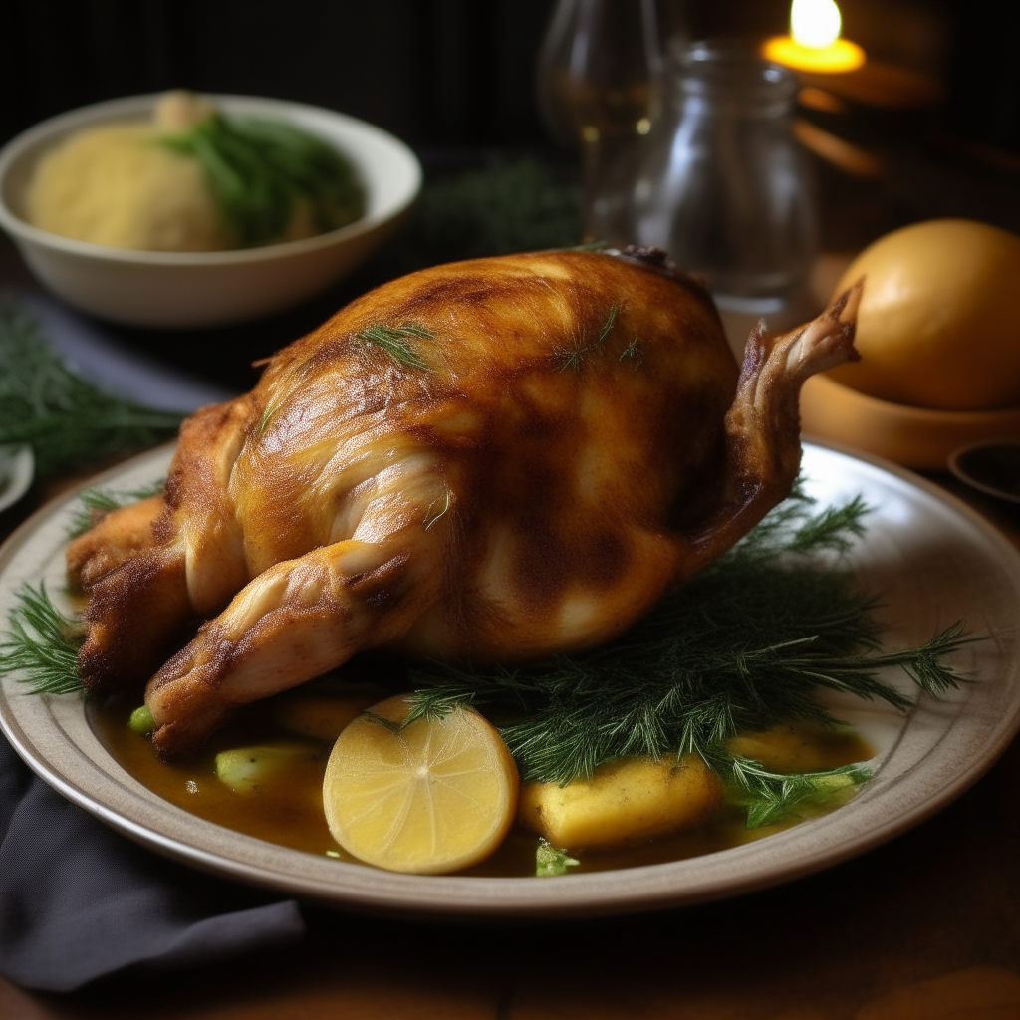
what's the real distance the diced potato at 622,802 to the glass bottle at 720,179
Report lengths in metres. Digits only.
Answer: 0.444
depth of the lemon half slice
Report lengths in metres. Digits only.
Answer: 0.546
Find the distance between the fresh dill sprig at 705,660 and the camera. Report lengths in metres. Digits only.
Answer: 0.602
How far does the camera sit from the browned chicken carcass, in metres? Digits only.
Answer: 0.569
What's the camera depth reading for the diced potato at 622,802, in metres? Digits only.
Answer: 0.548
